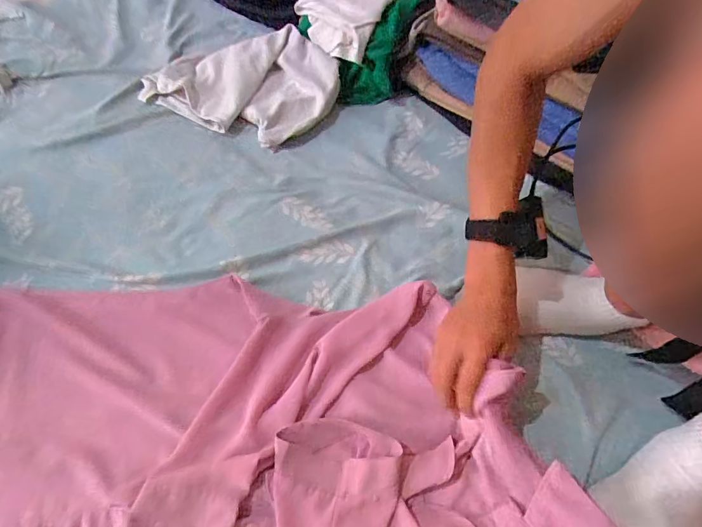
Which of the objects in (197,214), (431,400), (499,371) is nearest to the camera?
(499,371)

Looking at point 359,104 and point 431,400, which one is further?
point 359,104

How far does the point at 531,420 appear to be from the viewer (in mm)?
477

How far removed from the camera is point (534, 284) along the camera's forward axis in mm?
555

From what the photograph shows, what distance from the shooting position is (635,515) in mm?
415

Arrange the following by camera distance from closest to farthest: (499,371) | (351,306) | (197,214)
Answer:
(499,371), (351,306), (197,214)

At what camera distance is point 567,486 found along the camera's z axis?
1.313ft

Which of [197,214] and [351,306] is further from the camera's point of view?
[197,214]

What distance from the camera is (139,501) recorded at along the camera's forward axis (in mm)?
406

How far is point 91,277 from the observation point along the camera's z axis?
1.729 ft

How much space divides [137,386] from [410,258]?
0.37 meters

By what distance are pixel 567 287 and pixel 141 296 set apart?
21.05 inches

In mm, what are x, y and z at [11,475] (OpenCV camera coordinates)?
(-352, 219, 429)

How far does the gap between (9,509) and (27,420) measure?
0.280 ft

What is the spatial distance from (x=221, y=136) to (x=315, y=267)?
0.910 ft

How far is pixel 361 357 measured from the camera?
19.19 inches

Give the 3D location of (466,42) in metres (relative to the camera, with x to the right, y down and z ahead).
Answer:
(0.170, -0.326, 0.612)

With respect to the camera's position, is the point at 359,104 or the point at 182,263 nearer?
the point at 182,263

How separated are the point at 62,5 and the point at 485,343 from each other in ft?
3.11

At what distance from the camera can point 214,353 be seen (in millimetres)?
493

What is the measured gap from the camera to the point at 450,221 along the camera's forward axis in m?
0.60

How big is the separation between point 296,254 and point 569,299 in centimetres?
35.5

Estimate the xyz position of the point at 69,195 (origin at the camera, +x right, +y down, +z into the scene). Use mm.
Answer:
(-402, -97, 592)
